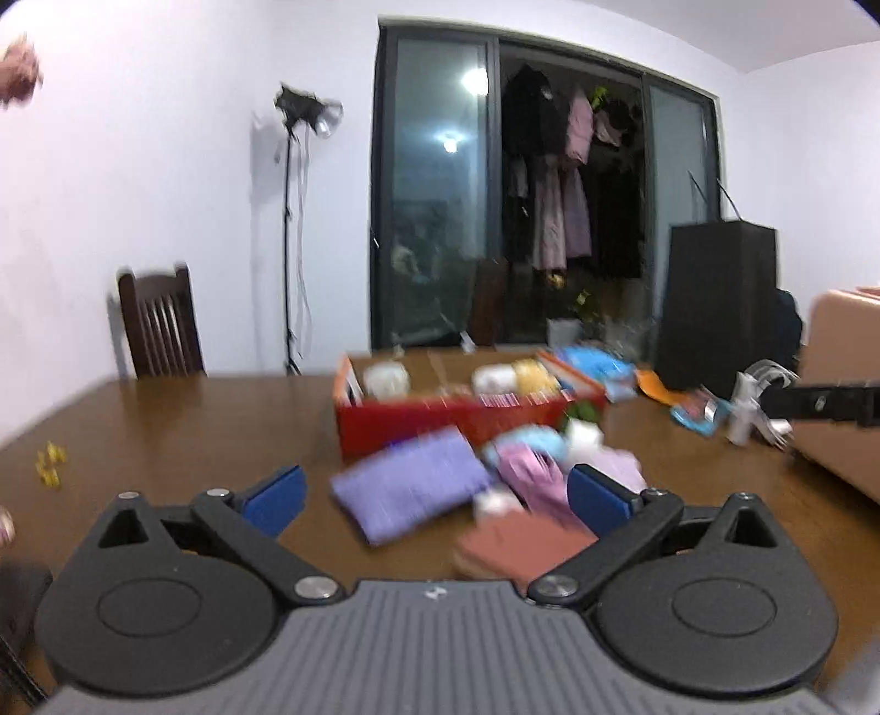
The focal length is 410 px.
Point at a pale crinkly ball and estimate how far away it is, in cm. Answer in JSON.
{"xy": [386, 380], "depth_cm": 57.9}
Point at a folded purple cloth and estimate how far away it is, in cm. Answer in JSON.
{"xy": [413, 490], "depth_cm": 33.4}
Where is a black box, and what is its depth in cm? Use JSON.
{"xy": [715, 297], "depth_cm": 57.1}
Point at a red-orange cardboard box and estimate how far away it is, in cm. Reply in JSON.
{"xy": [468, 421], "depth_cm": 43.8}
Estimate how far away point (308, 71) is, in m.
1.580
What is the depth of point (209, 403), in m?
0.588
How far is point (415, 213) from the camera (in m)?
2.005
